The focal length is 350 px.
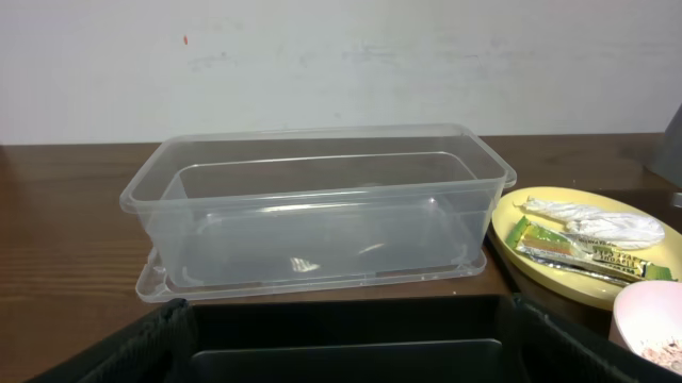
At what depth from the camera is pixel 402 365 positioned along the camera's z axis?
249mm

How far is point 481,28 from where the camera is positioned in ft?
1.741

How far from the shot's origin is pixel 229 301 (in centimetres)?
30.2

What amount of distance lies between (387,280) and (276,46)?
15.53 inches

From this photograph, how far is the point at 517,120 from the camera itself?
2.010 ft

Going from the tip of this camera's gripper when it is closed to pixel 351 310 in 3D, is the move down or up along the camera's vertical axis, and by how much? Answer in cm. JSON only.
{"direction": "down", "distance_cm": 5.3}

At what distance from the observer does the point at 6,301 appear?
0.996 feet

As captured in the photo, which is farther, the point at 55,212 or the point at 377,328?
the point at 55,212

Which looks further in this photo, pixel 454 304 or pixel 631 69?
pixel 631 69

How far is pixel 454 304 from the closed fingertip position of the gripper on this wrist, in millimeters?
190

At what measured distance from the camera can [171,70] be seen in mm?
535

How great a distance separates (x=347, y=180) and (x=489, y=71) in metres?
0.339

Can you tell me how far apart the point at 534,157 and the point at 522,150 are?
0.032m

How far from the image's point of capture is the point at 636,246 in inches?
13.62

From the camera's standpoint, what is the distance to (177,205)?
253 mm

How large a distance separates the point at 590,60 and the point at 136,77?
73.4cm

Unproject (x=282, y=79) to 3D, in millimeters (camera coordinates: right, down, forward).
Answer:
(-97, -181, 552)

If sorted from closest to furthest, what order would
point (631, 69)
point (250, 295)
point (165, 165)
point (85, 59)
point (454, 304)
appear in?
point (454, 304), point (250, 295), point (165, 165), point (85, 59), point (631, 69)

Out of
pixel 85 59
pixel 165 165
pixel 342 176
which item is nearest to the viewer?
pixel 165 165

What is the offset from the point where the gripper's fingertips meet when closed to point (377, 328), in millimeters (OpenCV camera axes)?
(27, 70, 168)

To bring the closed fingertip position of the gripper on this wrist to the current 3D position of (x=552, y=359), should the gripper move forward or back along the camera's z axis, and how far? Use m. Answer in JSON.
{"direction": "back", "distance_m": 0.027}

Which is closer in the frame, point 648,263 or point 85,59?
point 648,263

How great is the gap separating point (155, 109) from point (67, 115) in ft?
0.469

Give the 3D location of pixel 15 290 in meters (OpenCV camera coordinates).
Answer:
(-0.301, 0.091, 0.315)

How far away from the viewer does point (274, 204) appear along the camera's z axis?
10.38 inches

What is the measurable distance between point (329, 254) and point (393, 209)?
73mm

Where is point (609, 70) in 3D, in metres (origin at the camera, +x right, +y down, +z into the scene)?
(0.448, -0.206, 0.578)
